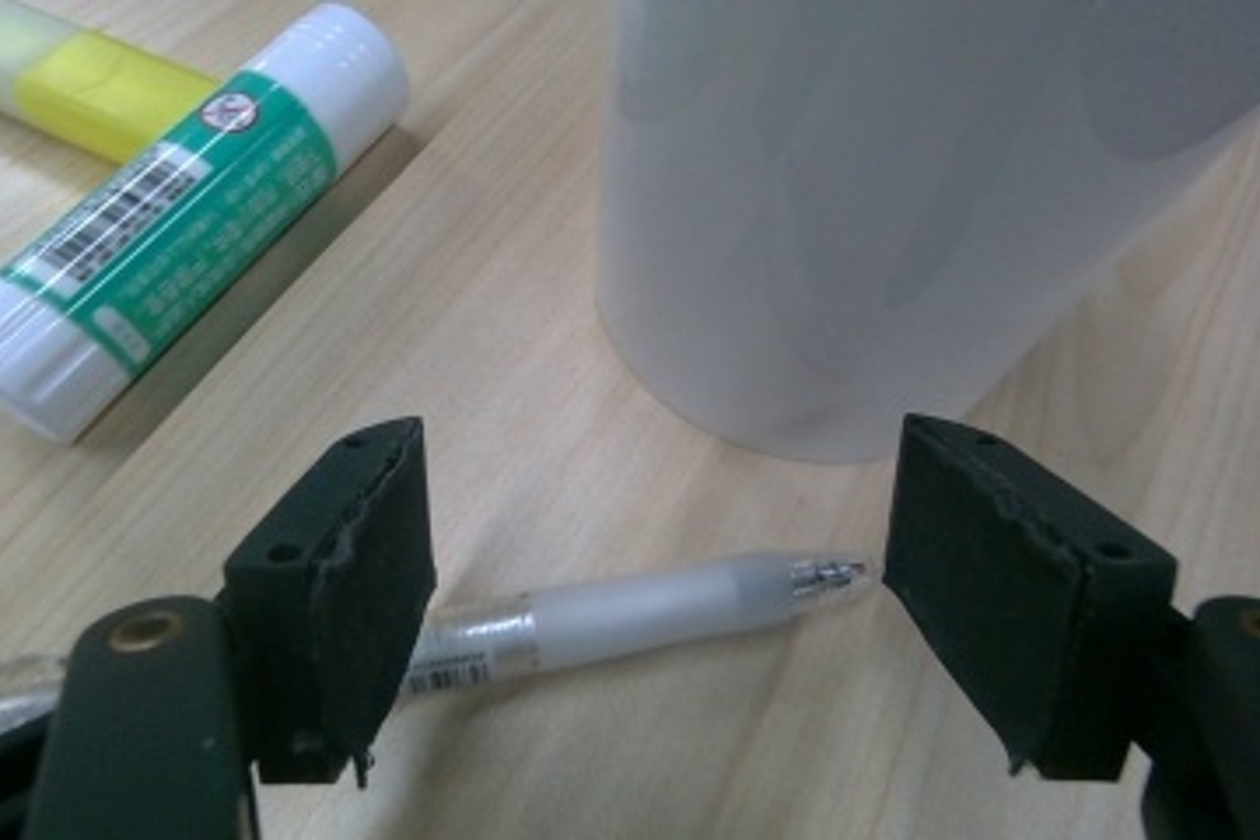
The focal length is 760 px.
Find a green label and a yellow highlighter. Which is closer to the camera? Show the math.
Green label: at (141, 253), depth ≈ 12.3 cm
Yellow highlighter: at (75, 82), depth ≈ 15.2 cm
Depths: 12.3 < 15.2
Answer: green label
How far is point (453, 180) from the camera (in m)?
0.165
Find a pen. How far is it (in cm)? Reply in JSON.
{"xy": [558, 628], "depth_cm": 11.3}
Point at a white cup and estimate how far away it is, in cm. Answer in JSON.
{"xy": [894, 162], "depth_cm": 7.9}
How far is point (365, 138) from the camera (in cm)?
15.5
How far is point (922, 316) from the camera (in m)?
0.100
